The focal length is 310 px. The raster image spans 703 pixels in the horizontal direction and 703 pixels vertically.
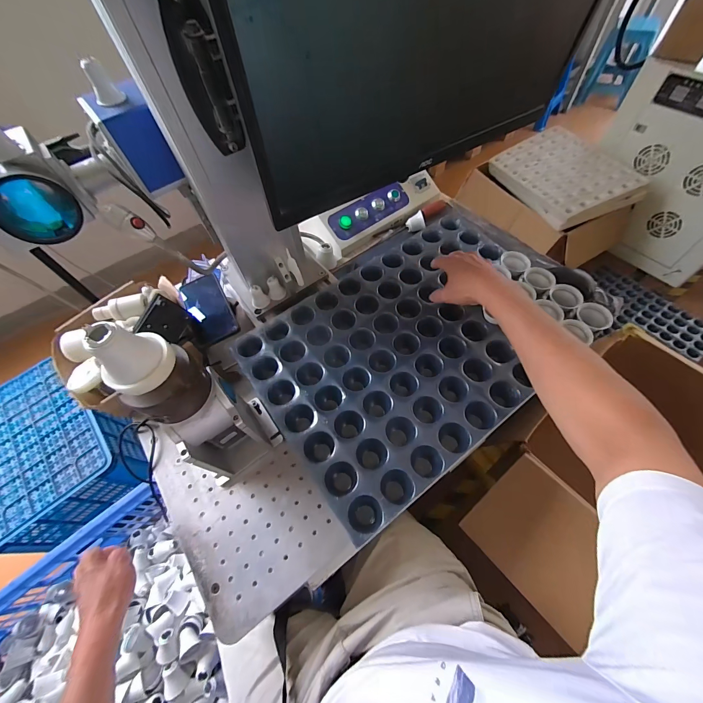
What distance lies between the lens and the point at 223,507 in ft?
1.58

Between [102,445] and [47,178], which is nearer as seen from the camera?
[47,178]

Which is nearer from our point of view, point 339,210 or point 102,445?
point 339,210

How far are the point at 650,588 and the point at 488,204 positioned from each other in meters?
1.78

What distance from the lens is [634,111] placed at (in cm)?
133.4

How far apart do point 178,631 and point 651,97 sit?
7.923ft

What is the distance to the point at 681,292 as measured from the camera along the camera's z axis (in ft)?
5.57

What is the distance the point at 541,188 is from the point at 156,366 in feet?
5.73

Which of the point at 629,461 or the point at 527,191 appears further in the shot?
the point at 527,191

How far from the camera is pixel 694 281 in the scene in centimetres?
166.6

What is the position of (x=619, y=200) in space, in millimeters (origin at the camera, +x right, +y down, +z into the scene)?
(1143, -642, 1335)

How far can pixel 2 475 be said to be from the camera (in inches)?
40.21

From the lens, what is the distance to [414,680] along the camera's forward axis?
28.6cm

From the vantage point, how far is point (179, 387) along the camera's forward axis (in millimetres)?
330

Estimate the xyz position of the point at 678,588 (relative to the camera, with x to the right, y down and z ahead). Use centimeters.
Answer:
(20.3, 14.7, 19.5)

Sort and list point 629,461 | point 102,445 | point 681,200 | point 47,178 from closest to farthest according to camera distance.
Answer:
point 629,461 < point 47,178 < point 102,445 < point 681,200

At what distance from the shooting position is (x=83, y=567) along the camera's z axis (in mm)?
388

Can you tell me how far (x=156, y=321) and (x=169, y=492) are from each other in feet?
0.91

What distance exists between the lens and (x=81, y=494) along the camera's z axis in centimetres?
104.3

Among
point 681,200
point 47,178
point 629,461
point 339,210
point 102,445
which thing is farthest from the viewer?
point 681,200

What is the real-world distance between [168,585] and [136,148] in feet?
3.25

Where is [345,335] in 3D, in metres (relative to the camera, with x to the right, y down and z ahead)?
(-0.011, -0.028, 0.554)

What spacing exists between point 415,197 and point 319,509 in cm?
73.6
